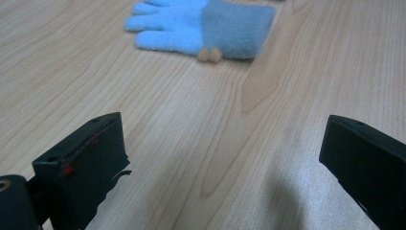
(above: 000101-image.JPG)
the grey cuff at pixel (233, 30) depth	16 centimeters
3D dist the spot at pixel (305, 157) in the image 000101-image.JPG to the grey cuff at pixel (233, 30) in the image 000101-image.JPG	10 centimeters
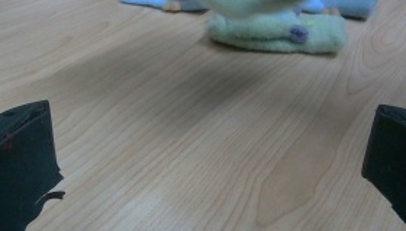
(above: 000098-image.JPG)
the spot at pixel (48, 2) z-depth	34 centimeters
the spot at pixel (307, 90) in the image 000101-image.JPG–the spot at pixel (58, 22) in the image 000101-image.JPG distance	24 centimeters
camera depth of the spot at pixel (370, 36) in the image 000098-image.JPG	30 centimeters
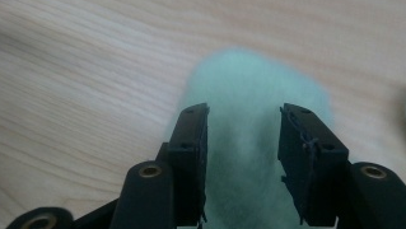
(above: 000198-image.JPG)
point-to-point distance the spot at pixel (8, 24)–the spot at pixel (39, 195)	12 centimeters
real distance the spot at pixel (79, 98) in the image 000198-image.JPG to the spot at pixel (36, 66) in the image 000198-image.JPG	4 centimeters
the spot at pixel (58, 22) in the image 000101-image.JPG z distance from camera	20 centimeters
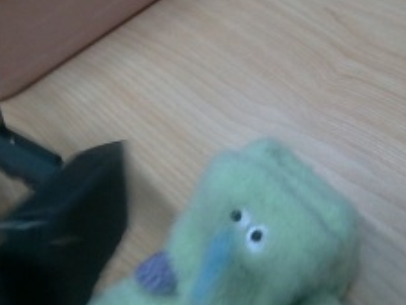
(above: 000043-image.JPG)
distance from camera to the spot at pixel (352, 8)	27 centimeters
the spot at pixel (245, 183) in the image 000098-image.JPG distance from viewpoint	16 centimeters
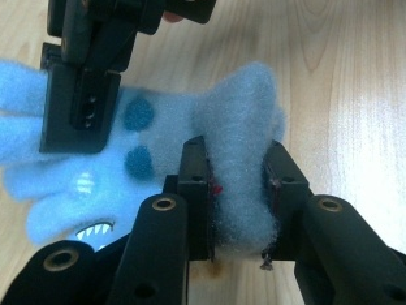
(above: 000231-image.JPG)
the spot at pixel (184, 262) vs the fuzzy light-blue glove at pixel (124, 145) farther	the fuzzy light-blue glove at pixel (124, 145)
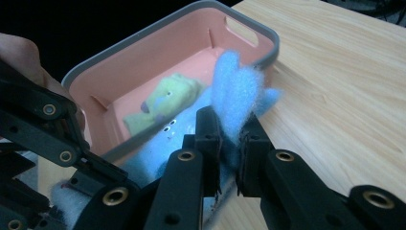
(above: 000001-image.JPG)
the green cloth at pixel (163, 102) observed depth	28 centimeters
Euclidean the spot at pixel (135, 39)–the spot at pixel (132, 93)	9 centimeters
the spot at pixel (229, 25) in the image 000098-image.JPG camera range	26 centimeters
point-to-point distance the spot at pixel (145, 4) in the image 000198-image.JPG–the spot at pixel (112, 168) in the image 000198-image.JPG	11 centimeters
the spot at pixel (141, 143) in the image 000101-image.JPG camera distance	13 centimeters
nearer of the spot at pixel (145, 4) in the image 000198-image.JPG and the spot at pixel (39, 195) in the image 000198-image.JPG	the spot at pixel (39, 195) in the image 000198-image.JPG
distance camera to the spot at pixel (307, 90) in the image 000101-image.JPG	15 centimeters
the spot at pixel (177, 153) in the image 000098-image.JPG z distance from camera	17 centimeters
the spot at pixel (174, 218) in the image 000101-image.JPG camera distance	10 centimeters
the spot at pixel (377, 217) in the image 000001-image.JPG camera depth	5 centimeters
